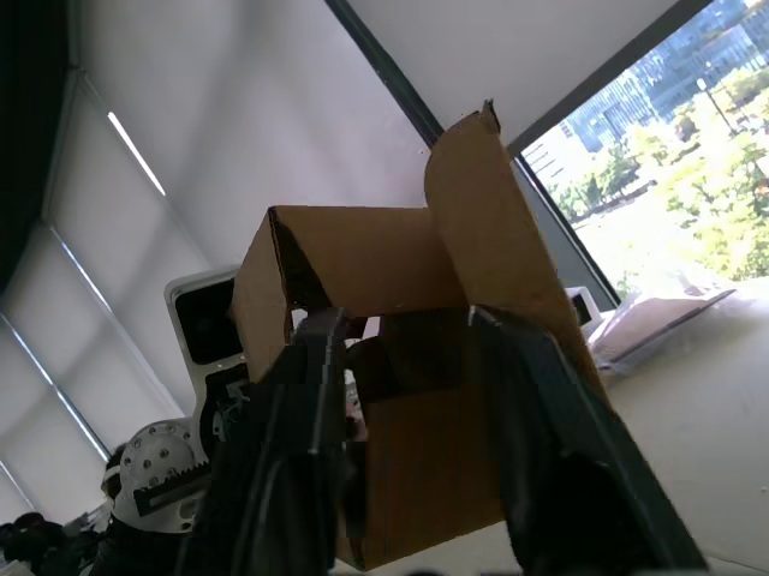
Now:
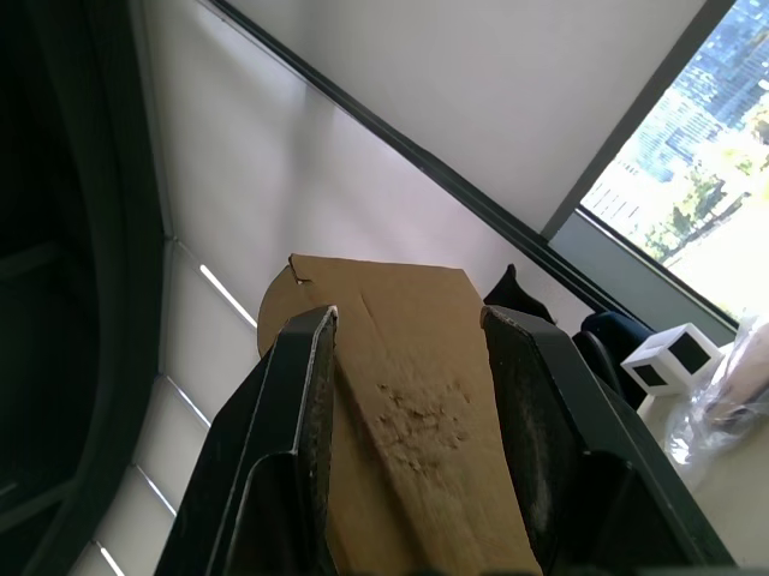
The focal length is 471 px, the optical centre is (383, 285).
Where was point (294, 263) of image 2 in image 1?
moved
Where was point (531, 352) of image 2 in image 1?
on the gripper
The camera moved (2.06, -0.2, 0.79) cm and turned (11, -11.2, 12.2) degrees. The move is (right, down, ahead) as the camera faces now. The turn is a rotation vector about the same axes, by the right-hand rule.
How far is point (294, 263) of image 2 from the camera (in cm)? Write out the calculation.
Match in image 1: it moved, so can't triangulate
Depth: about 13.3 cm
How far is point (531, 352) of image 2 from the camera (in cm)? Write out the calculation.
Match in image 1: it moves with the camera, so can't triangulate
Depth: about 7.5 cm
